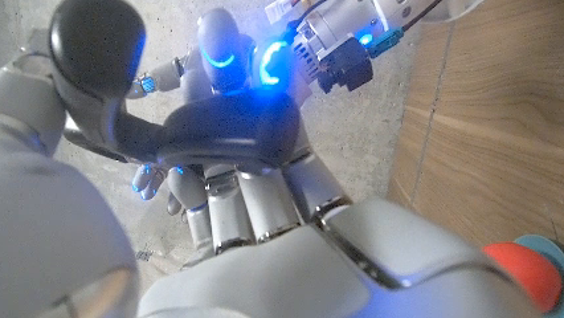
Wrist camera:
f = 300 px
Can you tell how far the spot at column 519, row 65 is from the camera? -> It's about 39.8 centimetres away.
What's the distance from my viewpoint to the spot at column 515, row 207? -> That's 36.4 centimetres.
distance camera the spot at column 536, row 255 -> Its depth is about 29.3 centimetres.
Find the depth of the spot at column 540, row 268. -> It's 28.5 centimetres away.
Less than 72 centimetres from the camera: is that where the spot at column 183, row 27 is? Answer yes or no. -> no
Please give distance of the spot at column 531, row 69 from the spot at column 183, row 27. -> Looks like 84.3 centimetres.
